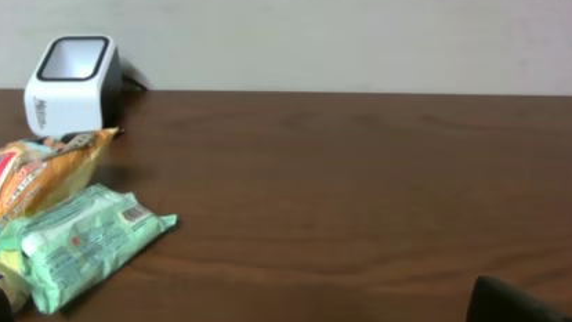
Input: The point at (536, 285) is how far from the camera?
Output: 330 millimeters.
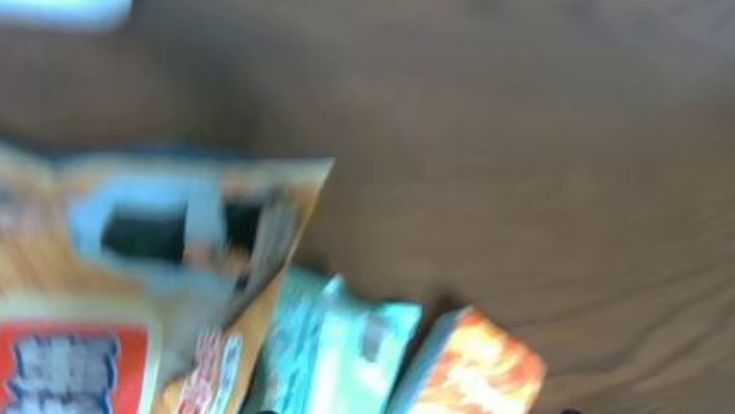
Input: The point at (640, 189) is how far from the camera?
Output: 383 millimeters.
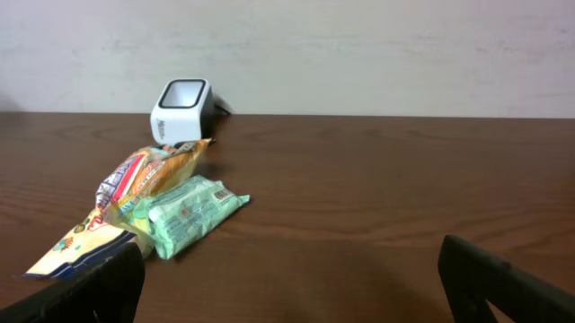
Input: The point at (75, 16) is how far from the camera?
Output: 555 millimeters.
